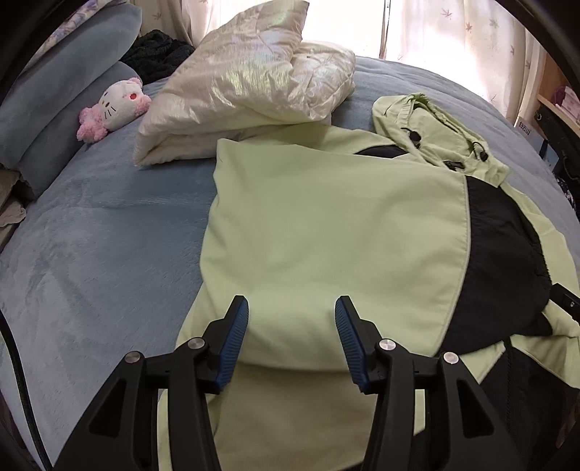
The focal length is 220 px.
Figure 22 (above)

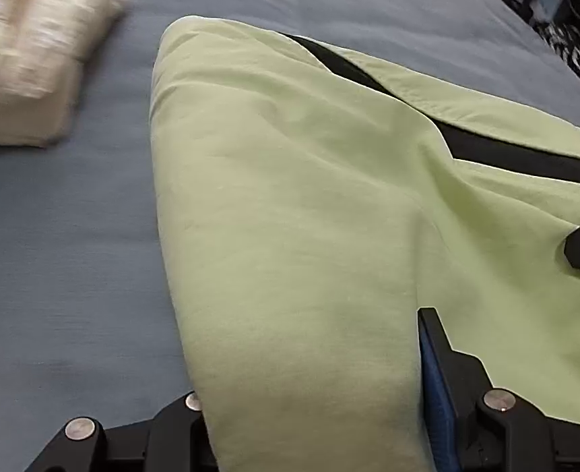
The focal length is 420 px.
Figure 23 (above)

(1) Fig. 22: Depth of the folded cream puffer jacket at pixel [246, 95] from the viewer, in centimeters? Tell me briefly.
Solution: Somewhere near 18.0cm.
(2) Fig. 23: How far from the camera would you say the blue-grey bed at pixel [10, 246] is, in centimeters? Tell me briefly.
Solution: It's about 27.8cm away.
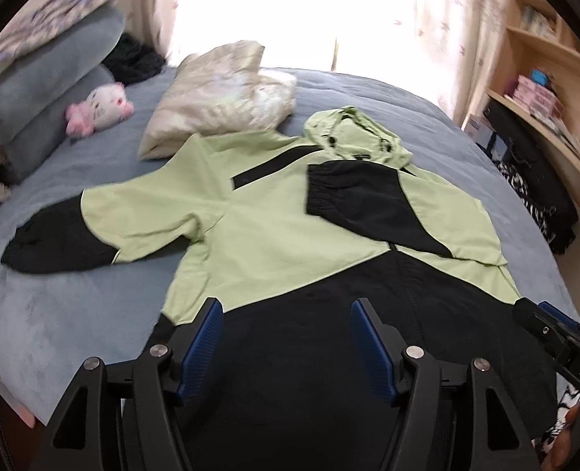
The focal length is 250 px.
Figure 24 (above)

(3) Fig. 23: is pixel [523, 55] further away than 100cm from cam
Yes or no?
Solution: No.
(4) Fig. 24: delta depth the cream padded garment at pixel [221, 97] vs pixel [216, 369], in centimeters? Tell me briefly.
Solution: The cream padded garment at pixel [221, 97] is farther by 19.7cm.
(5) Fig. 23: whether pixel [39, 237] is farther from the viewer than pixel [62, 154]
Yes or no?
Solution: No.
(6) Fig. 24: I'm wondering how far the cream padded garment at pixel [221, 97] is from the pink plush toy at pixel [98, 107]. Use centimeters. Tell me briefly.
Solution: It comes to 45.9cm.
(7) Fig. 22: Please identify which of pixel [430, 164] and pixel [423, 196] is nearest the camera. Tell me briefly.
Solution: Pixel [423, 196] is closer to the camera.
